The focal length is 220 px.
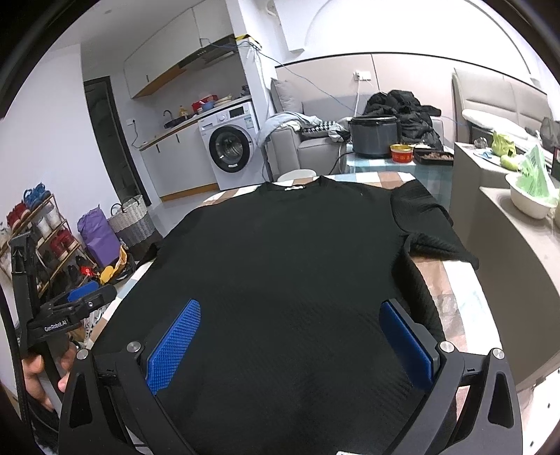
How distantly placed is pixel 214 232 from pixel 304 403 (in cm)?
39.3

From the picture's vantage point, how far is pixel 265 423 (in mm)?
152

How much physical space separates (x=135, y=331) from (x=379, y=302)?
37.2 centimetres

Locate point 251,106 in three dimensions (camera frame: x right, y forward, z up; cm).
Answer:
(-36.6, 175.7, 130.0)

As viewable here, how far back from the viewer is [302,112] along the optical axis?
203.1 cm

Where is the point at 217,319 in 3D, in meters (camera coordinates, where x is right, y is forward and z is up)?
(-0.099, 0.268, -0.108)

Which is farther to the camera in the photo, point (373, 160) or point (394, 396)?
point (373, 160)

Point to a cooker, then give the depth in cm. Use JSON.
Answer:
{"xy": [374, 134], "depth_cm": 96.8}

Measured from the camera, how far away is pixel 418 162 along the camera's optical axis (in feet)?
2.884

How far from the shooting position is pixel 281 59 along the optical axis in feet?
6.037

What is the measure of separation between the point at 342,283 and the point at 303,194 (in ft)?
1.080

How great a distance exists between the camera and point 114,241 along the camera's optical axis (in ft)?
4.310

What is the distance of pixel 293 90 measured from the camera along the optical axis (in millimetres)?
1898

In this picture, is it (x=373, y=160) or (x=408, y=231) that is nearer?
(x=408, y=231)

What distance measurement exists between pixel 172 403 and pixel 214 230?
1.220 ft

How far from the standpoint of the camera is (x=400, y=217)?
360 mm

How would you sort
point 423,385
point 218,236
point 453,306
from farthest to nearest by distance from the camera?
point 218,236, point 453,306, point 423,385

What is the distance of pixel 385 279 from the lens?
0.264 m
